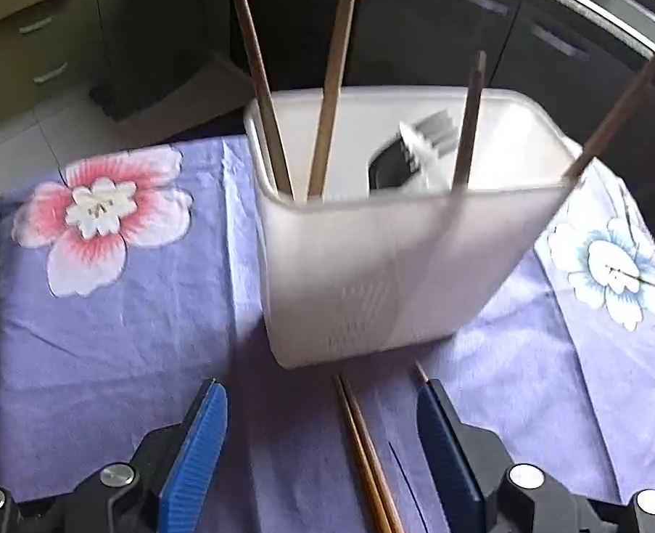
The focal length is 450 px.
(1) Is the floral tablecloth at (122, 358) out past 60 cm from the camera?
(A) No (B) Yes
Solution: A
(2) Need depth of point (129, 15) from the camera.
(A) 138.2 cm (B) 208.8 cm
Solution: A
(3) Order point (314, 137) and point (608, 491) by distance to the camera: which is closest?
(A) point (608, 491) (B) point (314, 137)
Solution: B
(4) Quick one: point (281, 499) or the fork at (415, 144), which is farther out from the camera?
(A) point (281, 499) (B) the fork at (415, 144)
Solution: A
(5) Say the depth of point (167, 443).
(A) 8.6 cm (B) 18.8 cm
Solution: A
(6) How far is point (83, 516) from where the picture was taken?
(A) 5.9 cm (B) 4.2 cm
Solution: A
